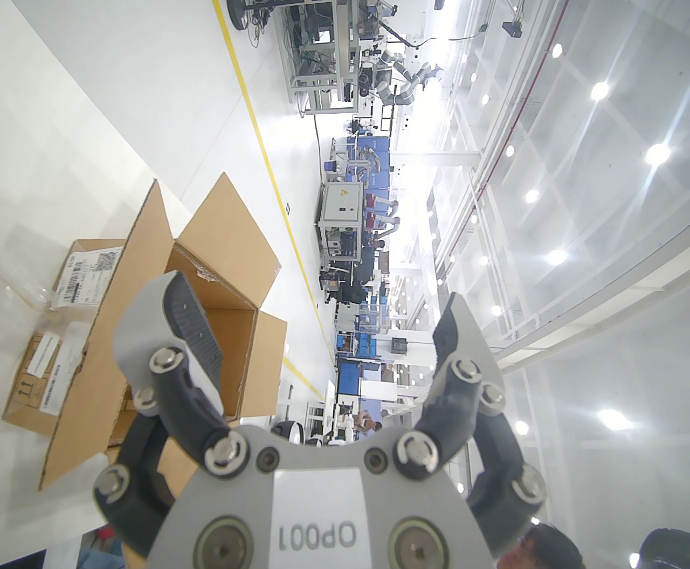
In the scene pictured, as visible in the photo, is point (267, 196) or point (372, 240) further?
point (372, 240)

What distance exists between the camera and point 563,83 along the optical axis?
3411 mm

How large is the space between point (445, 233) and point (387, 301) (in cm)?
230.1

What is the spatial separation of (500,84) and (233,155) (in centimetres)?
558.1

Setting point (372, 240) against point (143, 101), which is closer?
point (143, 101)

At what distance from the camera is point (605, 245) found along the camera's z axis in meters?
2.900

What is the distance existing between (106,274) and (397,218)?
19.131 feet

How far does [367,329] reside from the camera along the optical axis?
6.829m

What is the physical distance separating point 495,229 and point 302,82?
4.571 m

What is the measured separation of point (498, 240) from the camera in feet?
16.873

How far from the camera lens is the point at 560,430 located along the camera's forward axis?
133.05 inches

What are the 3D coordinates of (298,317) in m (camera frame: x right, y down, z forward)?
(-0.435, 0.548, 3.815)

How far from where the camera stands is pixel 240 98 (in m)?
1.954

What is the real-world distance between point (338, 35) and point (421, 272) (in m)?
5.373

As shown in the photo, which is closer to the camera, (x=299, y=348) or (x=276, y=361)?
(x=276, y=361)

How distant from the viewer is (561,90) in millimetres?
3459

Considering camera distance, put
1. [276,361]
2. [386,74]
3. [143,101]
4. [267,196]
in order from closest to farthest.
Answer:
[276,361] < [143,101] < [267,196] < [386,74]

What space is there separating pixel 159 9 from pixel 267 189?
1540mm

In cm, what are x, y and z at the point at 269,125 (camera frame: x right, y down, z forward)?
(-57.2, -151.0, 248.5)

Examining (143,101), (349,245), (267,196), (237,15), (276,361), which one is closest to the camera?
(276,361)

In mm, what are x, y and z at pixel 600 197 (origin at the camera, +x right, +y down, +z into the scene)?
(3362, -1017, 2935)

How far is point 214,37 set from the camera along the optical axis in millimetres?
1537

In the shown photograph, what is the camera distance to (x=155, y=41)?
1106 millimetres
